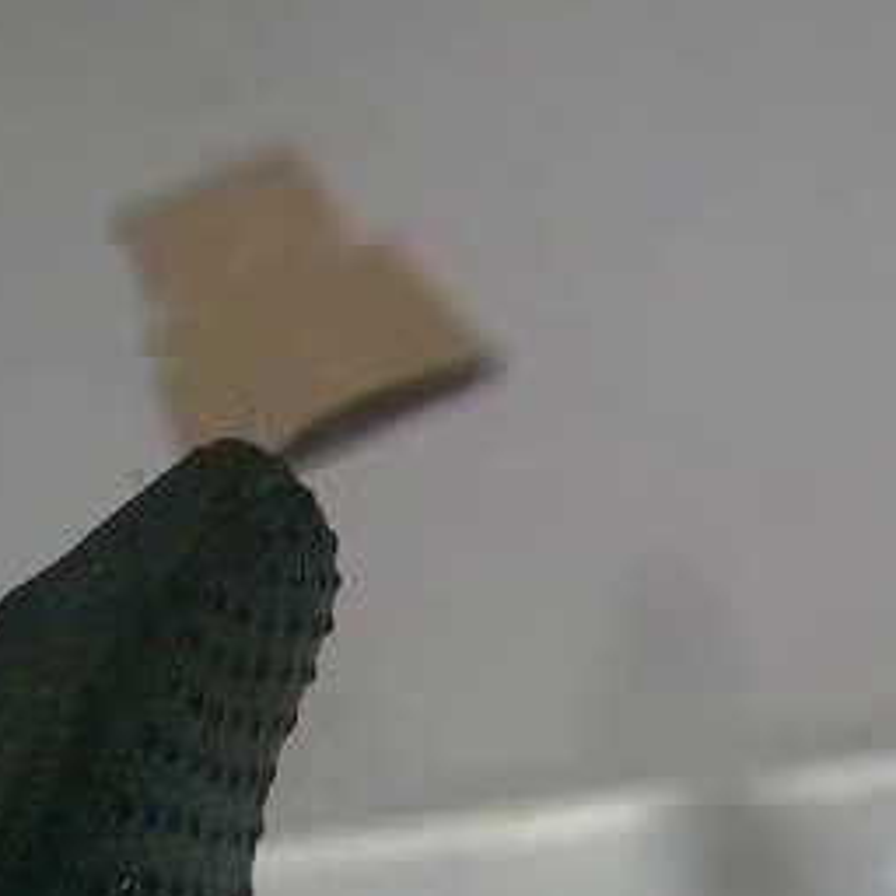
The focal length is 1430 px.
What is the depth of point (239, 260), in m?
0.366
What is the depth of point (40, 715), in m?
0.069
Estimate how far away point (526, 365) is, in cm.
30.0
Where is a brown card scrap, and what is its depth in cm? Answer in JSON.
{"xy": [302, 334], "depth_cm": 32.8}
